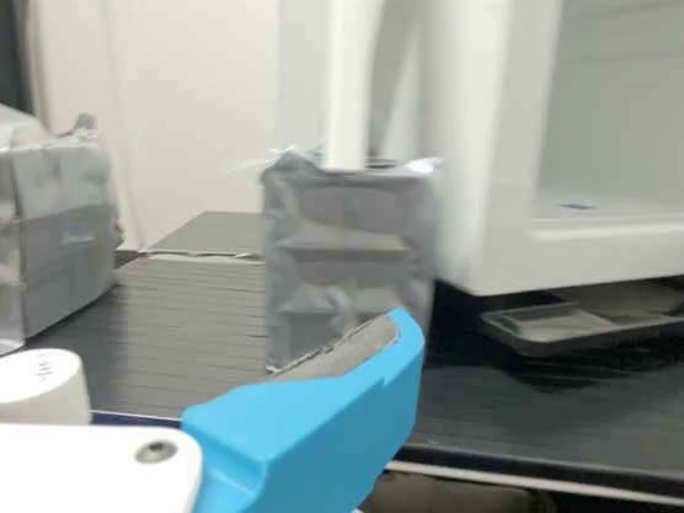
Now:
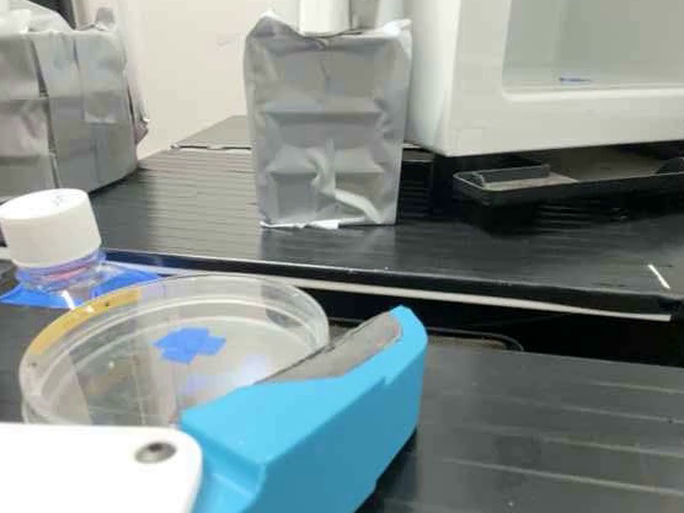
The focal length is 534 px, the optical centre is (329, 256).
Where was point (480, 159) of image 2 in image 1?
[508, 298]
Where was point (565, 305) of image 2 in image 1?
[643, 492]
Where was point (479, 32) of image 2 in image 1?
[509, 172]
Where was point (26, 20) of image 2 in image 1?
[6, 137]
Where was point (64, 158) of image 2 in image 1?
[35, 286]
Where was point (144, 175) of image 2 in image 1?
[120, 293]
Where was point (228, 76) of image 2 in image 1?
[194, 166]
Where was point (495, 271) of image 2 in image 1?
[555, 444]
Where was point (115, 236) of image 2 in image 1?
[96, 388]
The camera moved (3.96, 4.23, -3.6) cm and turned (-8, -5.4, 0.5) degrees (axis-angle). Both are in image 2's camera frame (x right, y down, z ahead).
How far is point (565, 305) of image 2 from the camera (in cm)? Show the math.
Match in image 1: (643, 492)
Lens distortion: small
Corrected for the turn = (643, 492) rotated by (8, 5.4, -0.5) degrees = (698, 416)
Parallax in x = 698 - 565 = 133 px
Pixels from centre = 698 - 329 = 369 px
Depth = (focal length * move right - pixels from centre * move ahead) / parallax = (534 * 3.96 - 369 * (-3.6)) / 133 = (2114.64 - (-1328.4)) / 133 = 3443.04 / 133 = 25.9 cm
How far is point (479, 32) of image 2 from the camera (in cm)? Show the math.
Match in image 1: (509, 172)
Lens distortion: small
Corrected for the turn = (509, 172) rotated by (8, 5.4, -0.5) degrees = (573, 87)
Parallax in x = 573 - 479 = 94 px
Pixels from centre = 573 - 329 = 244 px
Depth = (focal length * move right - pixels from centre * move ahead) / parallax = (534 * 3.96 - 244 * (-3.6)) / 94 = (2114.64 - (-878.4)) / 94 = 2993.04 / 94 = 31.8 cm
